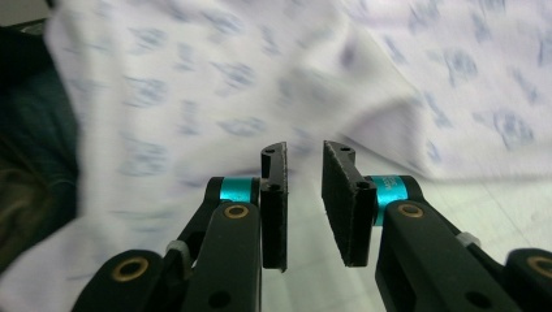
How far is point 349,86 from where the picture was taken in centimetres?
17.8

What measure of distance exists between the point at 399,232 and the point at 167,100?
0.16 meters

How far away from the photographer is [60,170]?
282 mm

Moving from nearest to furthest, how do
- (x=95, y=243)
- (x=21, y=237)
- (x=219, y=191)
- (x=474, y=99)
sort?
(x=219, y=191) < (x=95, y=243) < (x=474, y=99) < (x=21, y=237)

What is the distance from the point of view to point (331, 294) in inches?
4.87

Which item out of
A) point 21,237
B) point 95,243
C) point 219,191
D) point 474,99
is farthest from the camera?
point 21,237

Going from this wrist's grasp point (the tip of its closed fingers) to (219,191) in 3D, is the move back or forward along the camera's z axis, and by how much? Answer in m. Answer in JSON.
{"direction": "back", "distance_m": 0.028}

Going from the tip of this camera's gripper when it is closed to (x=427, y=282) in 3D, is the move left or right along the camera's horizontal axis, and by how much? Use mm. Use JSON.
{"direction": "right", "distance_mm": 18}

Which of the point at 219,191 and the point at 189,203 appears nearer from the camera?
the point at 219,191

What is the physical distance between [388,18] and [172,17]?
16.5 centimetres

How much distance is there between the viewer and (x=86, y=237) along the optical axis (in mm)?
143

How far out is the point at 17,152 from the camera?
27.8 cm

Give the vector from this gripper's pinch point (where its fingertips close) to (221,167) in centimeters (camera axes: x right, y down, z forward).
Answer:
(-3.8, 0.0, 4.4)

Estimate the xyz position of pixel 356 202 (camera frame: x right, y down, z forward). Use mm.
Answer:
(22, 12, 76)

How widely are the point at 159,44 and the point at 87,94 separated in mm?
60

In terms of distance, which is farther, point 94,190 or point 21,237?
point 21,237

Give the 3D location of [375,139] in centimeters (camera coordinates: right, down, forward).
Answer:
(5.6, -0.9, 15.9)

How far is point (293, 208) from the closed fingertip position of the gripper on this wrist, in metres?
0.04

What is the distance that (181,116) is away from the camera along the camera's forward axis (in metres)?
0.17

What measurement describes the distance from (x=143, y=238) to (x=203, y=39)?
0.473 feet

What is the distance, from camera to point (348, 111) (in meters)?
0.17

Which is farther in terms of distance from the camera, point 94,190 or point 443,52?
point 443,52

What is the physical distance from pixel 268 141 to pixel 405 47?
11.6 centimetres

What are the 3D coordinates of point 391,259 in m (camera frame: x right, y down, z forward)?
(0.027, 0.025, 0.066)

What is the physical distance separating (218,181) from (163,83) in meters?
0.13

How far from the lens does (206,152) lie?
0.529 feet

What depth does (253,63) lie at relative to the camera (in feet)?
0.63
